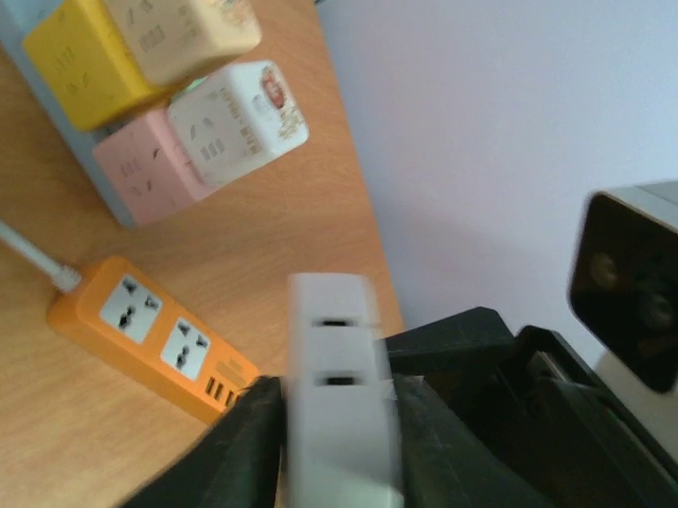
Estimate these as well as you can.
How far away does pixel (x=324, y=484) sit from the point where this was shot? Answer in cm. 7.1
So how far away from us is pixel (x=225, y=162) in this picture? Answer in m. 0.246
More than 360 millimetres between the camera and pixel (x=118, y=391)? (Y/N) N
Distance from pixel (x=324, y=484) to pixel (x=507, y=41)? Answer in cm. 74.9
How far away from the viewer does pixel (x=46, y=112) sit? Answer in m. 0.272
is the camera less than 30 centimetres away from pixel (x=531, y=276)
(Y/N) N
